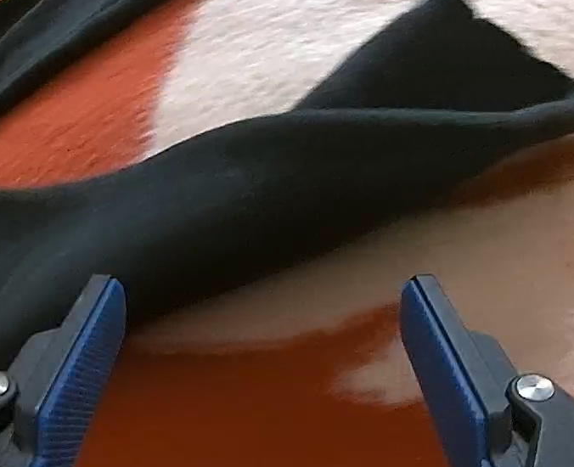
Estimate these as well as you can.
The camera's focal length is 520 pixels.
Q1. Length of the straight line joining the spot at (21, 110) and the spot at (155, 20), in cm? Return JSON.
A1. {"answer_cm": 10.2}

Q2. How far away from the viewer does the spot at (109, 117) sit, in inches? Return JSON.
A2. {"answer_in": 10.2}

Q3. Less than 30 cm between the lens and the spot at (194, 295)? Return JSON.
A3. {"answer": true}

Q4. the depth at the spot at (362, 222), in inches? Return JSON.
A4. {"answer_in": 6.3}

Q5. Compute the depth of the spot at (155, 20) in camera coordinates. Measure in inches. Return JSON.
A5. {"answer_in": 11.3}

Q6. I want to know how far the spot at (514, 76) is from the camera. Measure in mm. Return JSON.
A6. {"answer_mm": 165}

